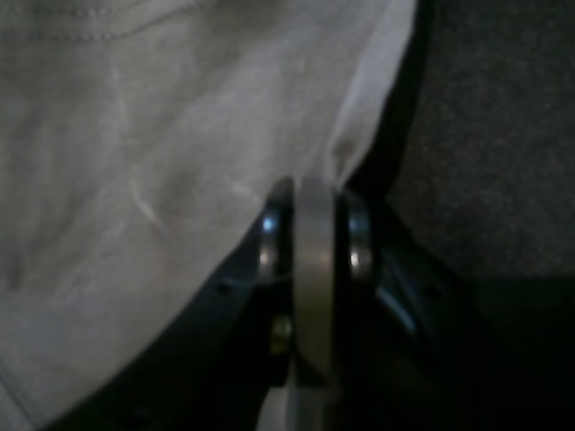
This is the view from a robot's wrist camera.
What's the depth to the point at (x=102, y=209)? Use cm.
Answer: 15.7
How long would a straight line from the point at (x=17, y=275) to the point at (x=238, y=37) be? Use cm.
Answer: 10.6
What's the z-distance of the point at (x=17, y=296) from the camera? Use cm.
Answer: 16.5
